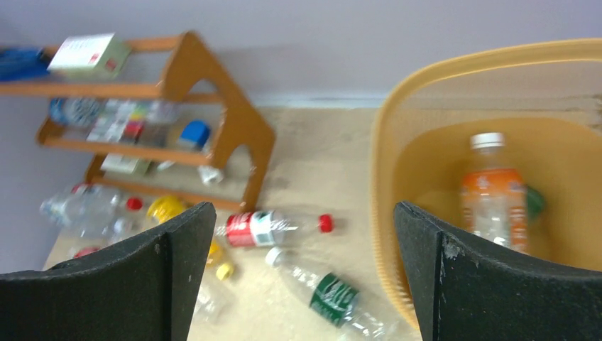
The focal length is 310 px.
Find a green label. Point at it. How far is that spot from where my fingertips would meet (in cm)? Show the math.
Where the fingertips would meet: at (303, 207), depth ≈ 15.0 cm
Green label: at (333, 298), depth ≈ 45.8 cm
Ahead = object depth − fingertip depth = 45.8 − 15.0 = 30.8 cm
Right of the fingertips ≈ 4.1 cm
Down from the fingertips ≈ 17.0 cm
Straight-line distance = √(ahead² + right² + down²) = √(30.8² + 4.1² + 17.0²) = 35.4 cm
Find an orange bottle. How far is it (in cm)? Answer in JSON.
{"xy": [494, 195], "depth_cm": 33.9}
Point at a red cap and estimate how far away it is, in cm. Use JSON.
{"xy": [326, 224], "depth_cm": 52.6}
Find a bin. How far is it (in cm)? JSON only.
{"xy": [521, 91], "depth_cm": 30.8}
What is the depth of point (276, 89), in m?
0.69
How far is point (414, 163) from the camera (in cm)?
41.9
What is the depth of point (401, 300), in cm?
22.2
